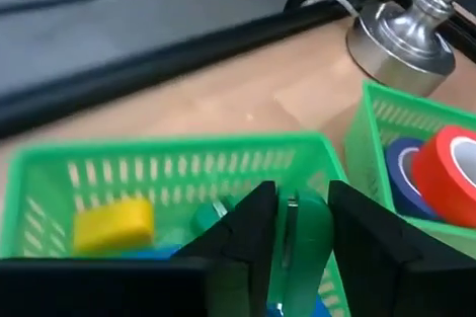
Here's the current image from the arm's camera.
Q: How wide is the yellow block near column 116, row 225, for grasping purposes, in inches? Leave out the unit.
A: 0.9
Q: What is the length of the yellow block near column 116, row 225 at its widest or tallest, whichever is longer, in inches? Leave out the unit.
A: 1.5
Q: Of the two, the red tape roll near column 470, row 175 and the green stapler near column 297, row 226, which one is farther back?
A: red tape roll
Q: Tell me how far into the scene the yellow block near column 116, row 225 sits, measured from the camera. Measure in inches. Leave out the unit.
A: 6.2
